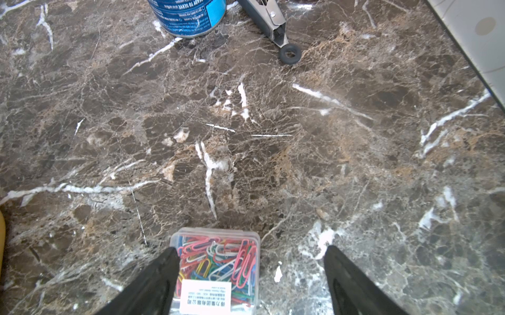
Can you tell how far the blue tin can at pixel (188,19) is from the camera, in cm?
18.2 cm

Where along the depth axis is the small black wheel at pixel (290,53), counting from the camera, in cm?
19.2 cm

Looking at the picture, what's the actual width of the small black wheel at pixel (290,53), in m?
0.023 m

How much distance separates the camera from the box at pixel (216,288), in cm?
12.4 cm

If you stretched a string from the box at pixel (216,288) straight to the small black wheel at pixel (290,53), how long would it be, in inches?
8.4 in

